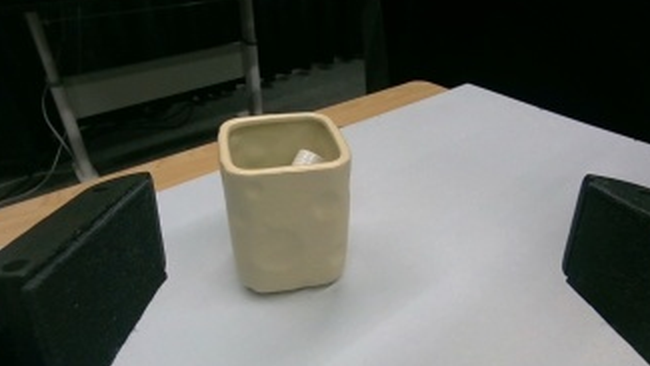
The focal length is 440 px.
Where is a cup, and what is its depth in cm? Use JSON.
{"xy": [285, 203], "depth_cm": 27.2}
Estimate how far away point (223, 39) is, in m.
2.22
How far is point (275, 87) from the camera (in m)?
2.53
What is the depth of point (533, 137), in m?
0.54
